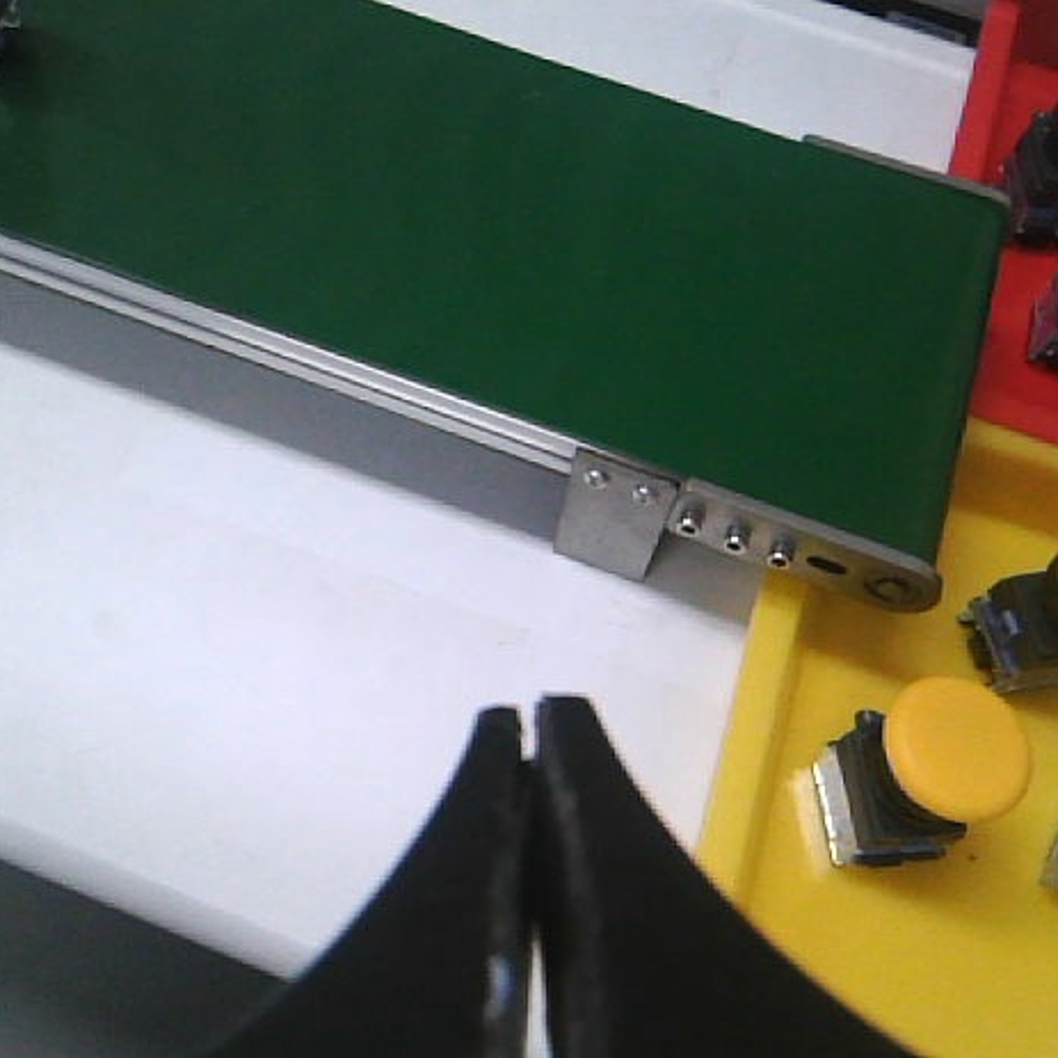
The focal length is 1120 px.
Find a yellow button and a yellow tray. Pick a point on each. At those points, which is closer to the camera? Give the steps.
Yellow button: at (958, 750), depth ≈ 29.3 cm
Yellow tray: at (970, 956), depth ≈ 33.9 cm
Comparison: 29.3 < 33.9
Closer to the camera: yellow button
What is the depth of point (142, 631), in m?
0.369
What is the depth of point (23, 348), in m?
0.420
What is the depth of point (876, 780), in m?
0.318
